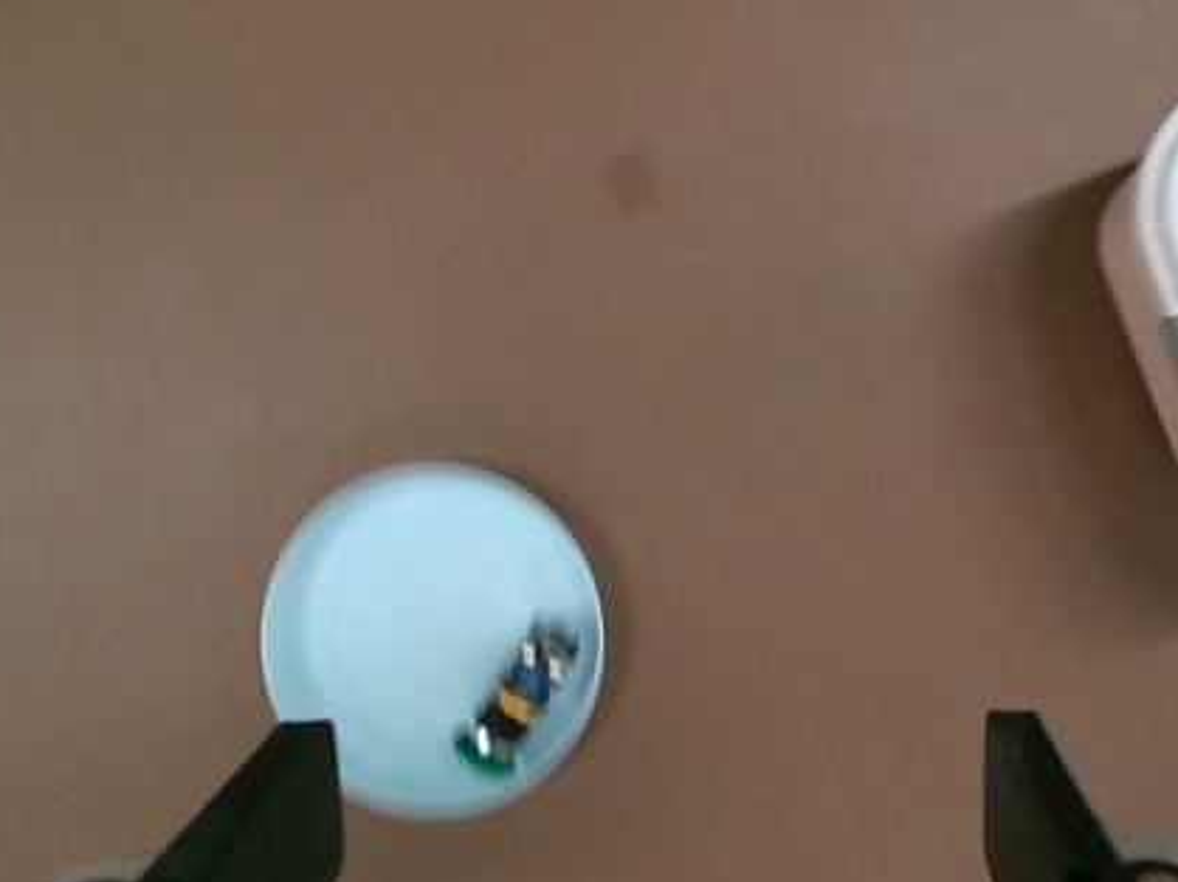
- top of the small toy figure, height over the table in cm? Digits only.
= 3.6
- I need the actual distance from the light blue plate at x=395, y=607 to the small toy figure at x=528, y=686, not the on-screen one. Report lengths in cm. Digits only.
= 9.2
